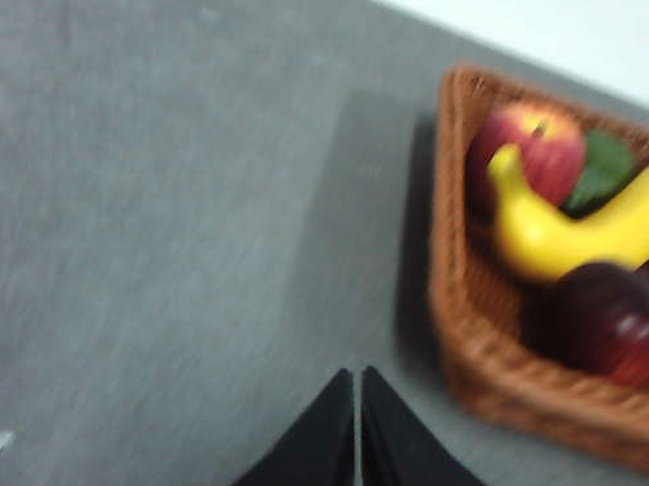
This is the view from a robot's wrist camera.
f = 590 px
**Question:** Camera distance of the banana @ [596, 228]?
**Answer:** 0.328 m

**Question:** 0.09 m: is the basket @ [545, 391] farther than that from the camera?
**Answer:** yes

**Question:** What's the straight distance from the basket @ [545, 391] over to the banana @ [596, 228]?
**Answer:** 0.147 m

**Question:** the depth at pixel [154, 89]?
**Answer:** 0.400 m

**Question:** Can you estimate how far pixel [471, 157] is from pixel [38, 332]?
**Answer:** 0.254 m

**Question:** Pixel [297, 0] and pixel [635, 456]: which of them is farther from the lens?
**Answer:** pixel [297, 0]

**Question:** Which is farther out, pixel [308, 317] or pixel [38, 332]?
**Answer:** pixel [308, 317]

